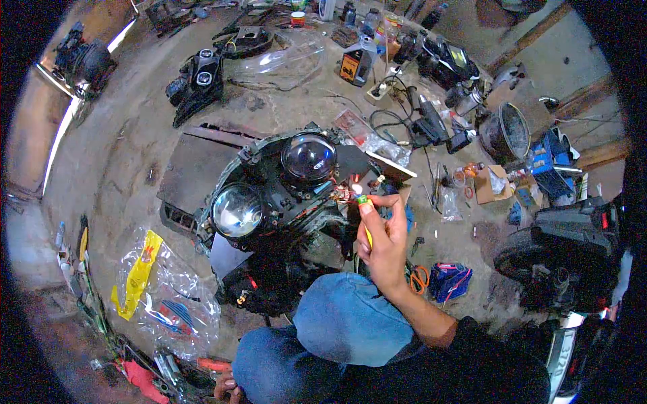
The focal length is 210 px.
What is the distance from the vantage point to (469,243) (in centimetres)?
71.4

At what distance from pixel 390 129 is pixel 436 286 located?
0.62 m

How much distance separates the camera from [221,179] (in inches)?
9.78

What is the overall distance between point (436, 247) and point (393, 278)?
563mm

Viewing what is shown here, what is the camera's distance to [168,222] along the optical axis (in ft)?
1.19

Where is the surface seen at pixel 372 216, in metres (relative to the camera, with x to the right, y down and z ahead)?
(0.065, 0.017, 0.271)

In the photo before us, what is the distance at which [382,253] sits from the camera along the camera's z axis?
25.1cm

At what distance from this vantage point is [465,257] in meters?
0.70

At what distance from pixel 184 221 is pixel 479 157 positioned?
3.668 feet

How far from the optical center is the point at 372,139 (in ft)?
2.31

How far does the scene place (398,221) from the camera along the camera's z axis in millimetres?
275

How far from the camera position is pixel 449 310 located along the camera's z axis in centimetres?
65.8

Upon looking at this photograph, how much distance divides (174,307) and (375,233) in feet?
2.33

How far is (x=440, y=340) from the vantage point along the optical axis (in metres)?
0.27

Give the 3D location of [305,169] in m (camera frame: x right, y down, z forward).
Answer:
(-0.024, -0.044, 0.263)

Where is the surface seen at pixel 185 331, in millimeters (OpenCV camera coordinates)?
(-490, 456, 504)
